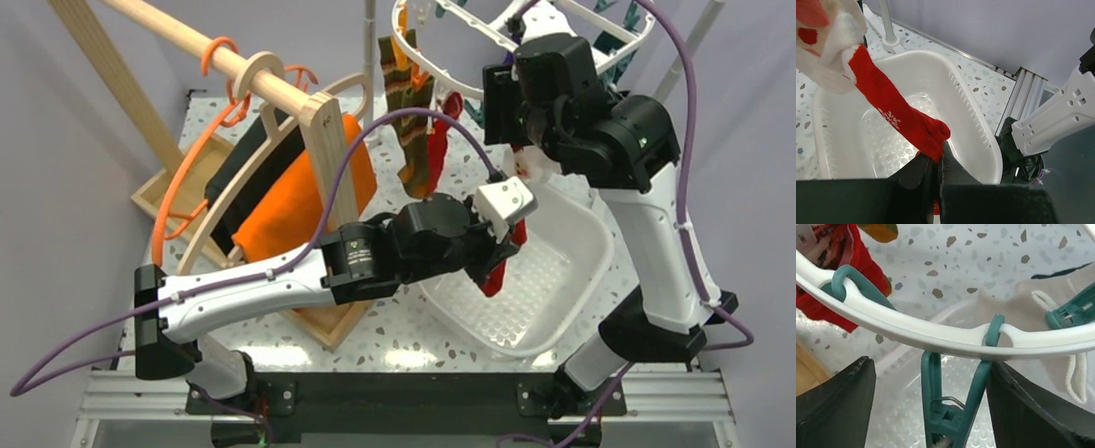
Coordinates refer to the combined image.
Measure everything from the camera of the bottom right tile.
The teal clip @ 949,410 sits 3 centimetres from the gripper's fingertips.
